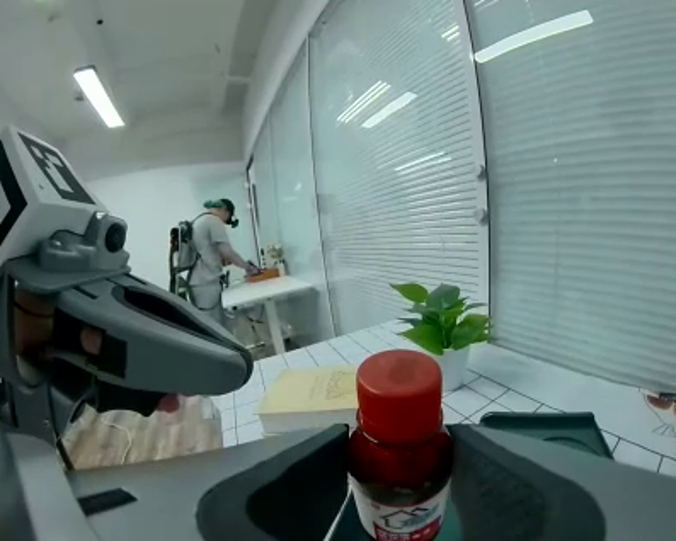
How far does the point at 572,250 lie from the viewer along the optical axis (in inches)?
14.80

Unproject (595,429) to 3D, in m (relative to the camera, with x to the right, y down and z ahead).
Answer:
(0.274, 0.172, 0.158)

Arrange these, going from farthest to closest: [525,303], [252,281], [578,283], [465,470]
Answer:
[252,281]
[525,303]
[578,283]
[465,470]

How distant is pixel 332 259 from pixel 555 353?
123.3cm

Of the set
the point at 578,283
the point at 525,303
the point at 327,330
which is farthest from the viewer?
the point at 327,330

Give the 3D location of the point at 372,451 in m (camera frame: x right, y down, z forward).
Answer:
(0.011, 0.073, 0.088)

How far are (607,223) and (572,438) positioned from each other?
1.294 ft

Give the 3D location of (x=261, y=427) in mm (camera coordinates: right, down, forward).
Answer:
(-145, 267, 405)

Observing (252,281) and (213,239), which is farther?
(252,281)

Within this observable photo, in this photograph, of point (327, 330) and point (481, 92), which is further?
point (327, 330)

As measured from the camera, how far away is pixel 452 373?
395 mm

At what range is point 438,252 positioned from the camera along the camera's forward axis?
2.415ft

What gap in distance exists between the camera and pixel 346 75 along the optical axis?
3.574 ft

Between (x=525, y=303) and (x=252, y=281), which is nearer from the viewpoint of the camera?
(x=525, y=303)

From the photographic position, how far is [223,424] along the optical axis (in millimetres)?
425

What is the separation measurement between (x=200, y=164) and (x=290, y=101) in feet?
10.218

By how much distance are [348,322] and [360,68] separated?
1.266 m

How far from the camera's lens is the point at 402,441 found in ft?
0.273

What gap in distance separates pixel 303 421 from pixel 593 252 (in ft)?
1.989

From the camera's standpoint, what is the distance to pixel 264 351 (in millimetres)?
2881

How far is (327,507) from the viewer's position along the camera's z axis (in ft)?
0.265

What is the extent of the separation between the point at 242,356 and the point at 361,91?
1181 millimetres

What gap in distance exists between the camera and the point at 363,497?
0.300ft
